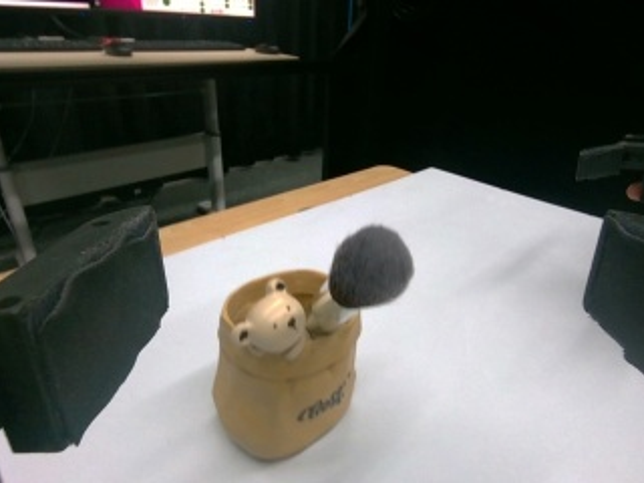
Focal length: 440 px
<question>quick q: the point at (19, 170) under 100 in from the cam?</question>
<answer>yes</answer>
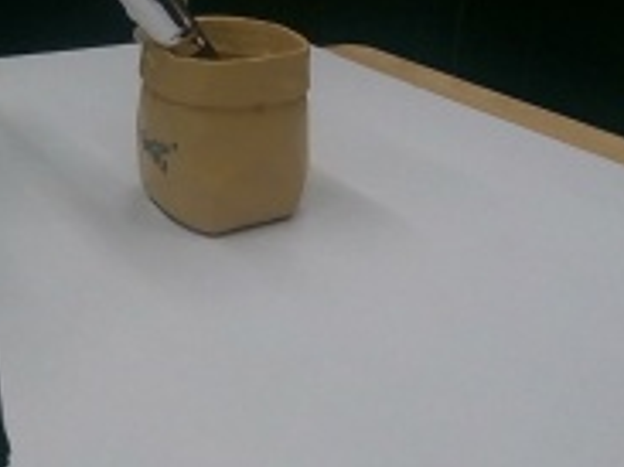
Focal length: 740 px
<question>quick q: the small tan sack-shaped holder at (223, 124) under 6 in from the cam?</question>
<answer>no</answer>
